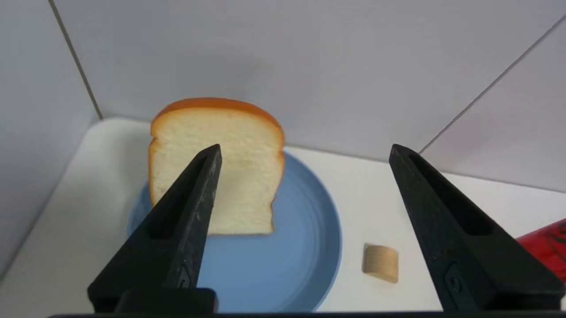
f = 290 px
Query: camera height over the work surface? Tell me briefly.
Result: The camera is 28.5 centimetres above the work surface.
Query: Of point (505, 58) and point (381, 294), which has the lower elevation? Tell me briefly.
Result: The one that's lower is point (381, 294).
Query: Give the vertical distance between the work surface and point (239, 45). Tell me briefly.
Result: Measured up from the work surface, point (239, 45) is at 12.6 centimetres.
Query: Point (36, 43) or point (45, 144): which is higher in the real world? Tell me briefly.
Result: The one that's higher is point (36, 43).
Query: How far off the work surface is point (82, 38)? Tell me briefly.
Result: Relative to the work surface, the height of point (82, 38) is 9.9 centimetres.
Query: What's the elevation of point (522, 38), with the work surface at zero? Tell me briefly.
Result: Relative to the work surface, the height of point (522, 38) is 19.5 centimetres.
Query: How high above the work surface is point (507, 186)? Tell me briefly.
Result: Point (507, 186) is 0.0 centimetres above the work surface.
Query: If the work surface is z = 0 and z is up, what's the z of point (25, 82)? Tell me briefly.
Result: Relative to the work surface, the height of point (25, 82) is 9.6 centimetres.
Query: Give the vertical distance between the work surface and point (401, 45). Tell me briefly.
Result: Relative to the work surface, the height of point (401, 45) is 16.4 centimetres.
